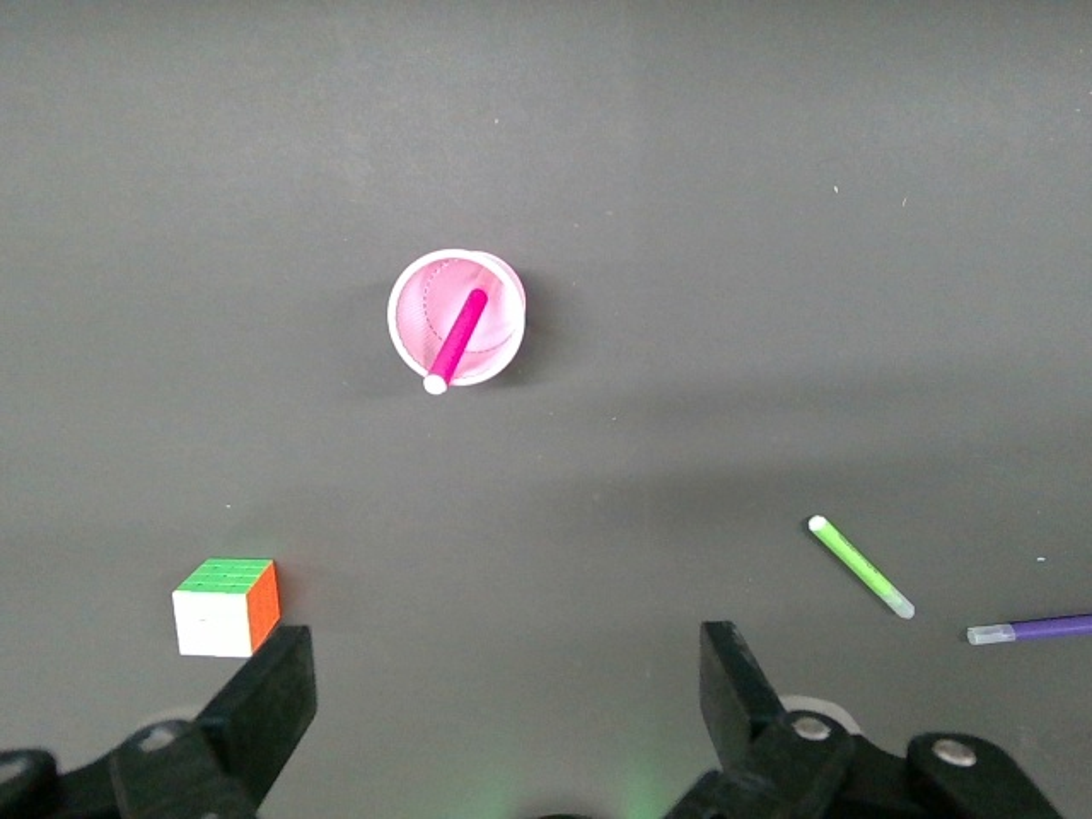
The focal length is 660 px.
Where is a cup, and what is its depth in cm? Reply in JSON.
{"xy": [493, 302], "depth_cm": 52.3}
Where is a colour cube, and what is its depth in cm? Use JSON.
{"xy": [227, 604], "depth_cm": 54.1}
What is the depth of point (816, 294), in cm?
52.6
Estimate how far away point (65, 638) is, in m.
0.619
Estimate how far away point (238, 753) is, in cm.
11.6
